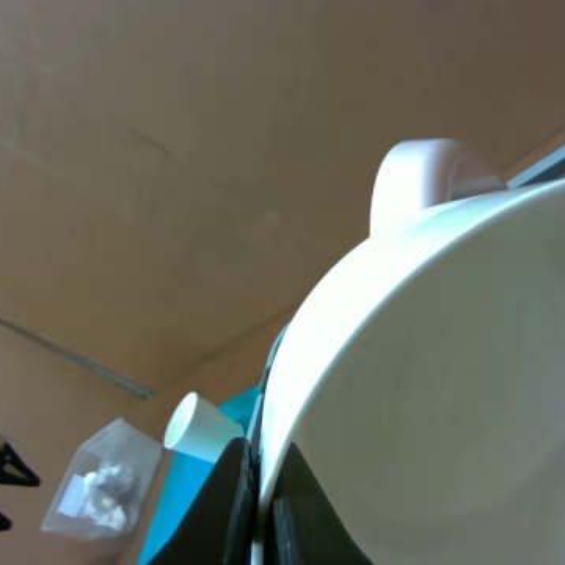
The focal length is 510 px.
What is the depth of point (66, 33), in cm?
50.0
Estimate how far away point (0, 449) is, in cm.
74.7
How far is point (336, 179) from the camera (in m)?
0.55
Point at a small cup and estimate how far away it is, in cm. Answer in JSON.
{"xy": [200, 432], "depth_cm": 62.2}
